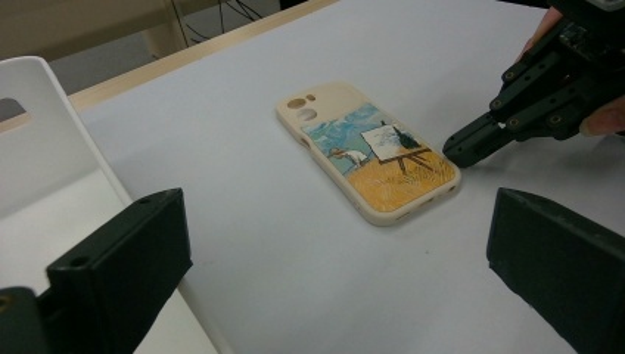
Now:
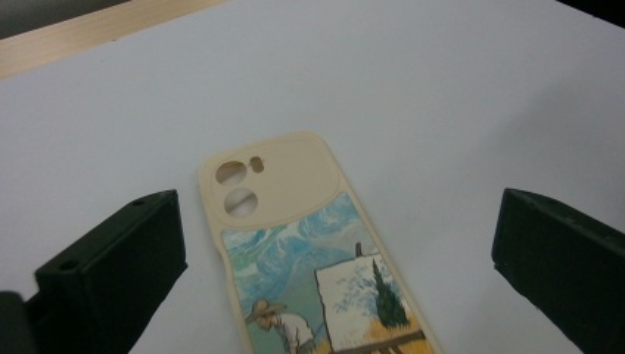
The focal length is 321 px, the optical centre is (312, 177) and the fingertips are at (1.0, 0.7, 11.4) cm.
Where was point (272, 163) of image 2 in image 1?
[319, 96]
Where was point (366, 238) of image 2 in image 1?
[386, 118]
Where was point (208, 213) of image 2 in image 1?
[289, 121]
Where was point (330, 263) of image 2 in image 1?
[368, 129]
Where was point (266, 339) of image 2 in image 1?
[341, 162]
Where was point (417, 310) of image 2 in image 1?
[423, 141]
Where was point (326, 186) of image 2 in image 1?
[355, 101]
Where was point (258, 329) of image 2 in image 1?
[335, 159]
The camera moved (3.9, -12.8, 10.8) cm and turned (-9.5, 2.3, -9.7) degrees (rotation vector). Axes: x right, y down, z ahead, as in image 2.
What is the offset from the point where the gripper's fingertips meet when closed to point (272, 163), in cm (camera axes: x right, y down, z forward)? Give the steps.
In image 1: (319, 96)
Lens distortion: small
With the camera's turn undone = (319, 96) rotated by (9.5, -2.3, 9.7) degrees = (325, 38)
Parallax in y = 38 − 163 = -125 px
Pixels from centre = 38 − 177 = -139 px
Depth = (focal length × move down − pixels from centre × move ahead) ÷ parallax = (321 × (-12.8) − (-139) × 10.8) ÷ (-125) = (-4108.8 − (-1501.2)) ÷ (-125) = -2607.6 ÷ (-125) = 20.9 cm
Right of the camera = (x − centre x) × depth ÷ focal length = (272 − 312) × 20.9 ÷ 321 = -2.6 cm
Down from the camera = (y − centre y) × depth ÷ focal length = (163 − 177) × 20.9 ÷ 321 = -0.9 cm
From the fingertips = (right, down, depth) − fingertips = (-2.6, -0.9, 20.9) − (1.0, 0.7, 11.4) = (-3.6, -1.6, 9.5) cm
Is that point where the fingertips would close? no
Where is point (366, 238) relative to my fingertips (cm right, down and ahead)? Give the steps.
In image 1: (386, 118)
Lens distortion: small
With the camera's turn undone = (386, 118) rotated by (9.5, -2.3, 9.7) degrees = (389, 75)
Parallax in y = 75 − 238 = -163 px
Pixels from centre = 75 − 177 = -102 px
Depth = (focal length × move down − pixels from centre × move ahead) ÷ parallax = (321 × (-12.8) − (-102) × 10.8) ÷ (-163) = (-4108.8 − (-1101.6)) ÷ (-163) = -3007.2 ÷ (-163) = 18.4 cm
Right of the camera = (x − centre x) × depth ÷ focal length = (366 − 312) × 18.4 ÷ 321 = 3.1 cm
Down from the camera = (y − centre y) × depth ÷ focal length = (238 − 177) × 18.4 ÷ 321 = 3.5 cm
From the fingertips = (right, down, depth) − fingertips = (3.1, 3.5, 18.4) − (1.0, 0.7, 11.4) = (2.1, 2.8, 7.0) cm
Is that point where the fingertips would close? no
